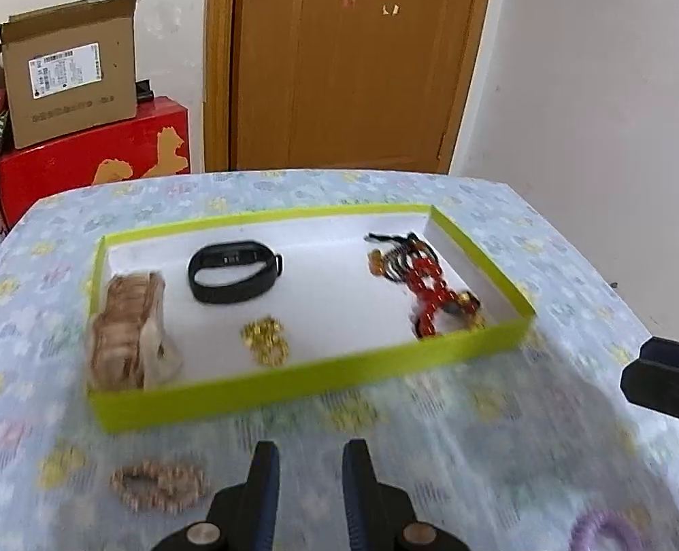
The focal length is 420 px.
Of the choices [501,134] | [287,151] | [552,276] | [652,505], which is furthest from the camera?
[501,134]

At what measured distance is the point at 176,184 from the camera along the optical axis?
41.4 cm

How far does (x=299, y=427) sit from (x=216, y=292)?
0.108 meters

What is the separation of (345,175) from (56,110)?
547 millimetres

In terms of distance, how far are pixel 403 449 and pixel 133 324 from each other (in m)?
0.152

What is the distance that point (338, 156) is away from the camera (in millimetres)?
1208

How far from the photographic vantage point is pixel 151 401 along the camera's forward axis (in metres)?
0.178

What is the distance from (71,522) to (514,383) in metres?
0.272

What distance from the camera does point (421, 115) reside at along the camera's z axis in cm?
129.8

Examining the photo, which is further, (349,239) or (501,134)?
(501,134)

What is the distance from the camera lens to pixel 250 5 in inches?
31.10

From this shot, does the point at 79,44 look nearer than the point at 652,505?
No

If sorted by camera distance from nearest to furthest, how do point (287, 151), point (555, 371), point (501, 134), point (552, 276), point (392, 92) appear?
point (555, 371), point (552, 276), point (287, 151), point (392, 92), point (501, 134)

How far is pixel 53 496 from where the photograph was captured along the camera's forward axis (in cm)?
14.7

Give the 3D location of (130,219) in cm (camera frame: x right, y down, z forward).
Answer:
(-19.1, -5.8, 35.2)

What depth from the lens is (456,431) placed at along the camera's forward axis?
21.8cm

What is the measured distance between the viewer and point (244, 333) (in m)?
0.252

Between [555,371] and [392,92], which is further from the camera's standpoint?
[392,92]

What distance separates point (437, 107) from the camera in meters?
1.321

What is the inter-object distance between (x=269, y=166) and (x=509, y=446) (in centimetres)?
99.4

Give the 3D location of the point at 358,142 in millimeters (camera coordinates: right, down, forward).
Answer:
(60, -402, 1216)

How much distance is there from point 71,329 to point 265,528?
0.229 m

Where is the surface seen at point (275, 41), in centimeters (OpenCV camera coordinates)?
(-13.9, -56.6, 88.1)
